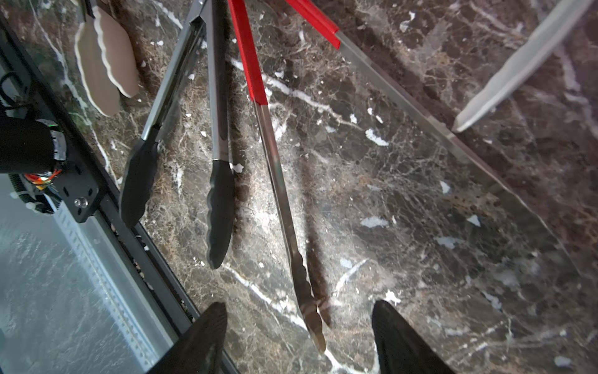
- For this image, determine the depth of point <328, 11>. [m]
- 0.17m.
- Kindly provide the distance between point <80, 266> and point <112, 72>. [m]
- 0.25m.
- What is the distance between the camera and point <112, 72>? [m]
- 0.20m.
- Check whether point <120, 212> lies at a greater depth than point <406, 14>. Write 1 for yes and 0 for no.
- 1
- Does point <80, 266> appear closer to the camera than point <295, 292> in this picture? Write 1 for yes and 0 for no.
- 0
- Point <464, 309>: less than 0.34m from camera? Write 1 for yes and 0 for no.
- 1
